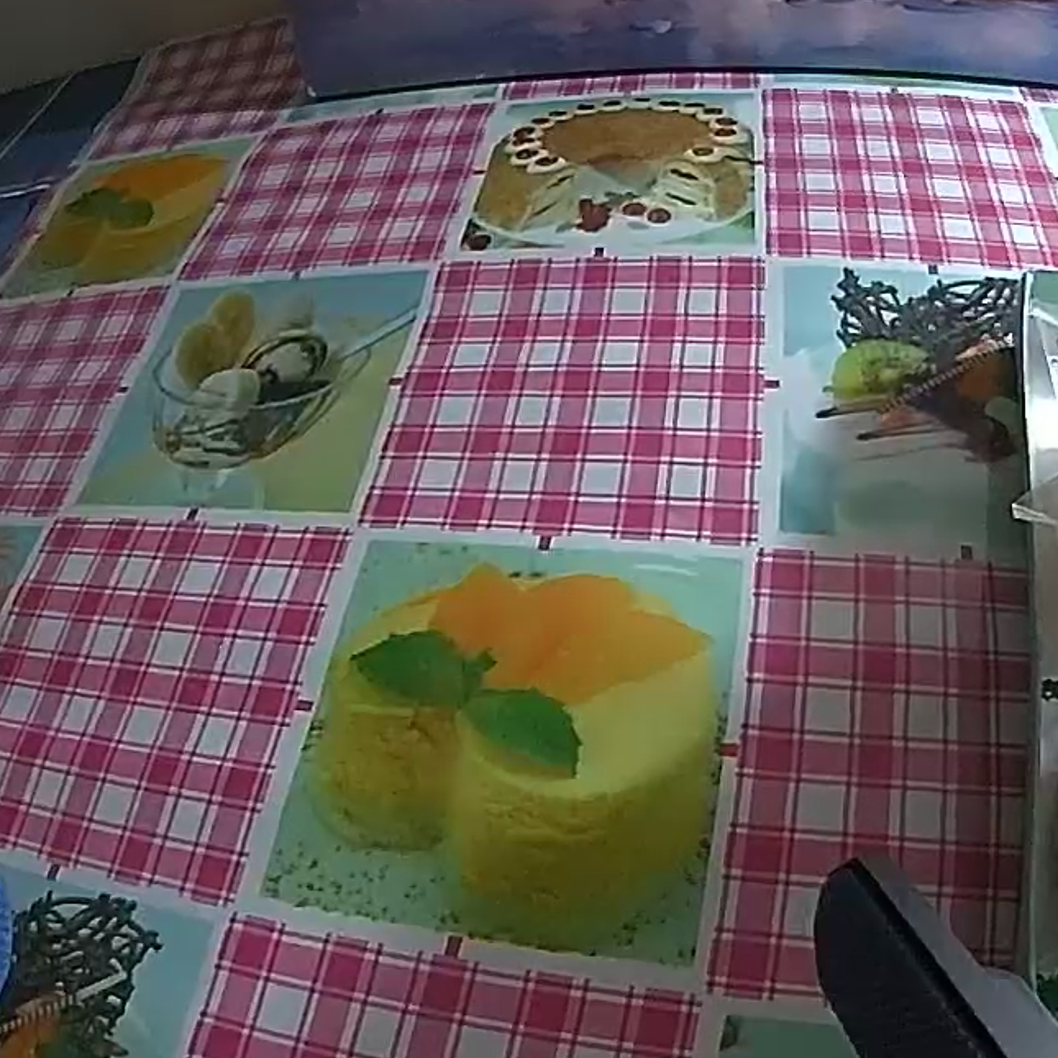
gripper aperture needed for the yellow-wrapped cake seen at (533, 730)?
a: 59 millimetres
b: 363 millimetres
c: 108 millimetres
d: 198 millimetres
c
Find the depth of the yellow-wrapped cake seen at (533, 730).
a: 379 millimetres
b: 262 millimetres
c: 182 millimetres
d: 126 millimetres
b
